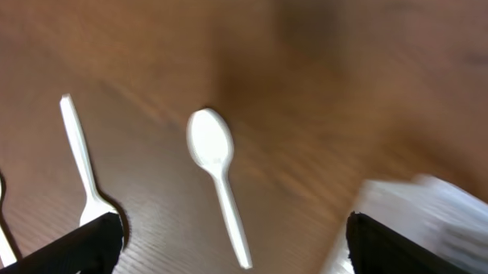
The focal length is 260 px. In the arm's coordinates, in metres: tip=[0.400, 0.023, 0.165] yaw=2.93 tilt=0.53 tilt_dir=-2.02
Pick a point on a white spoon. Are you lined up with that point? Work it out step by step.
White spoon: pixel (98, 206)
Going straight down, the gripper lands at: (207, 176)
Gap right in the image ~ -0.105 m
Gap up in the image ~ -0.030 m
Image right, in the arm's axes = (cos(yaw), sin(yaw)) = (cos(2.93), sin(2.93)) = (-0.978, 0.210)
Image up, in the arm's axes = (-sin(yaw), cos(yaw)) = (-0.210, -0.978)
Move = gap right * image right + gap up * image up = -0.105 * (-0.978, 0.210) + (-0.030) * (-0.210, -0.978) = (0.109, 0.007) m
Target = tip + move = (0.400, 0.023) + (0.109, 0.007) = (0.509, 0.030) m
Distance to move = sqrt(0.109**2 + 0.007**2) = 0.109 m
Lined up (within 0.02 m)? 0.109 >= 0.02, so no
